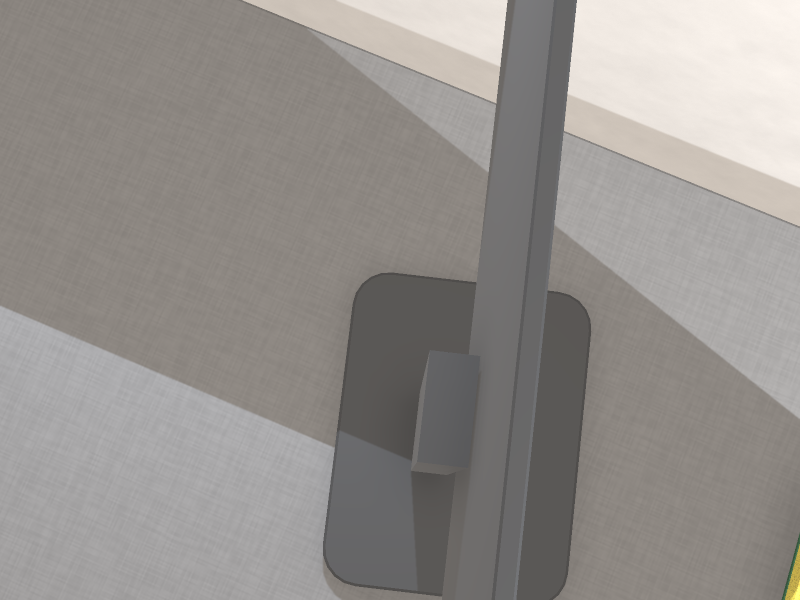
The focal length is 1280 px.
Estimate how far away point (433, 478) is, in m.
0.89
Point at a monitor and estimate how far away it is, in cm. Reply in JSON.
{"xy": [472, 393], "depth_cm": 62.7}
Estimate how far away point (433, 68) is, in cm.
134.2
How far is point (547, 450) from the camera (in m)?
0.89
